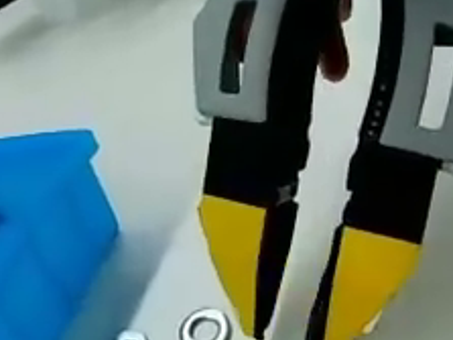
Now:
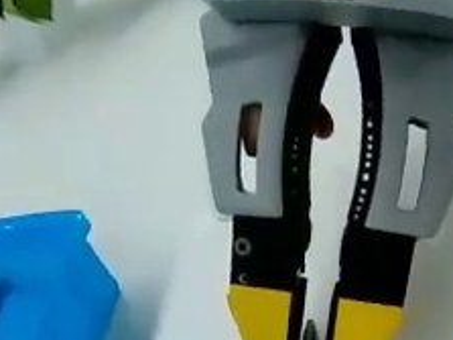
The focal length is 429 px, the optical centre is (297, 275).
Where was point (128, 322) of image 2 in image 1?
[124, 263]
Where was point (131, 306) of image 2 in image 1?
[128, 246]
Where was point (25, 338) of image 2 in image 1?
[7, 273]
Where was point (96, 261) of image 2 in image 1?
[97, 189]
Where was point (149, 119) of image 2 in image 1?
[174, 77]
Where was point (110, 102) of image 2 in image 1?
[136, 61]
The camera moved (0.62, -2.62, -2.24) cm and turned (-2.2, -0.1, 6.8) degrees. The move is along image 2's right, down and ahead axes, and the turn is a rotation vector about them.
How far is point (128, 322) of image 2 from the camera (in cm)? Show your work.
Match in image 1: (124, 263)
Lens distortion: too large to triangulate
Depth ≈ 20.7 cm
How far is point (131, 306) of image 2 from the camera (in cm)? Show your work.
Match in image 1: (128, 246)
Lens distortion: too large to triangulate
Depth ≈ 21.3 cm
